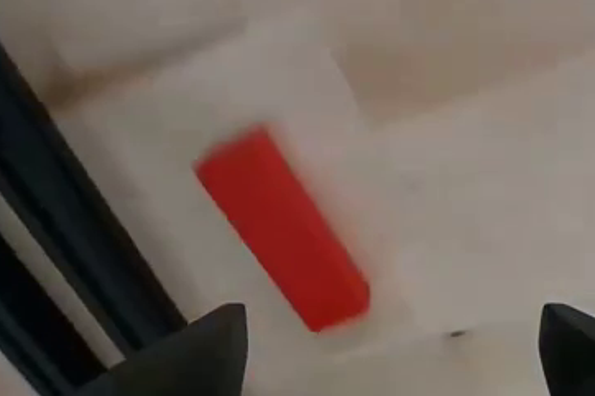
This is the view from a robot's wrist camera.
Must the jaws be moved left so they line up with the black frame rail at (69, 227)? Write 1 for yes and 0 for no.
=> 1
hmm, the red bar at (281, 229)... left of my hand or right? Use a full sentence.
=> The lateral correction needed for the red bar at (281, 229) is to the left.
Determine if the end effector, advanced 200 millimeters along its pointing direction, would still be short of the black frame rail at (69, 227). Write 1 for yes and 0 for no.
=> 0
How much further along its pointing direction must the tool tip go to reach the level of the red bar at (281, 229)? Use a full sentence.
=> The along-axis distance from the fingertips to the red bar at (281, 229) works out to 99 millimeters.
